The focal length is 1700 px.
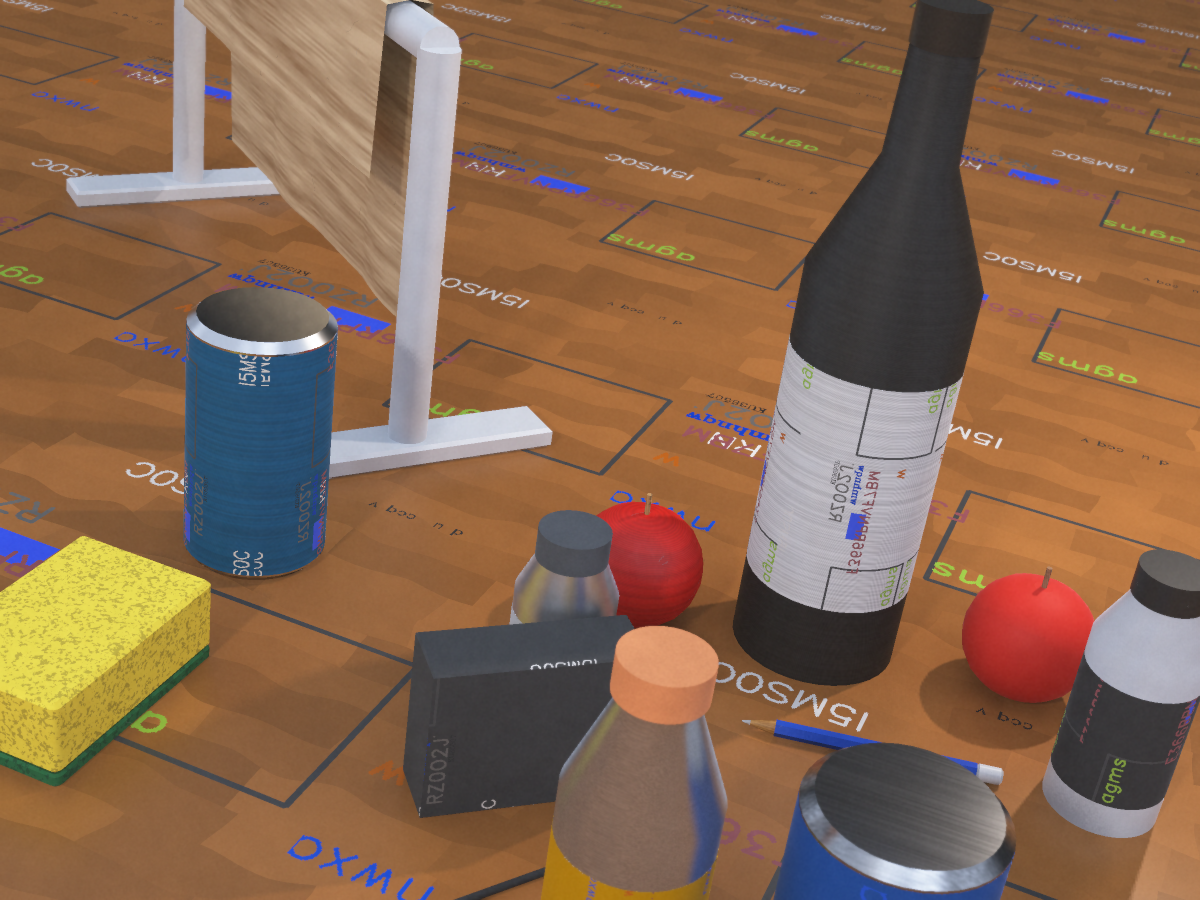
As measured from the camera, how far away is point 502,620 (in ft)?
2.57

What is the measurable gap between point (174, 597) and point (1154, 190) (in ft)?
3.52

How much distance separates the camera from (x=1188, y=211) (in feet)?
4.77

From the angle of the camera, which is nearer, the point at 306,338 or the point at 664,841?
the point at 664,841

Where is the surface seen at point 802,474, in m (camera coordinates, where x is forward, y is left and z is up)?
(0.731, -0.087, -0.011)

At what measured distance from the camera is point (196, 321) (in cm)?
74.1

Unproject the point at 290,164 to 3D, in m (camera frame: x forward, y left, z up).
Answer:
(1.050, 0.191, 0.176)

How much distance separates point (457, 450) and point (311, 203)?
0.725 feet

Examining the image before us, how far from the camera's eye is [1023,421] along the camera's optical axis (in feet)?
3.42

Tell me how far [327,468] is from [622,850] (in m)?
0.34

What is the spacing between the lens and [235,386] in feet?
2.41

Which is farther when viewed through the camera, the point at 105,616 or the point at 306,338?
the point at 306,338

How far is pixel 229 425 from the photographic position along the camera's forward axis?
745mm

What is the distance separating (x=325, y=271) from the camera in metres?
1.11

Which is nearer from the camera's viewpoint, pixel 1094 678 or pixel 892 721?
pixel 1094 678

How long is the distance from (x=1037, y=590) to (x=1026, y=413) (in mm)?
313

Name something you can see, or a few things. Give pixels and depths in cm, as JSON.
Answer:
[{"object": "box", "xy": [503, 710], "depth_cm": 64.5}, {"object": "sponge", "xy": [91, 652], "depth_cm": 66.0}]

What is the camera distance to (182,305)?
1.04m
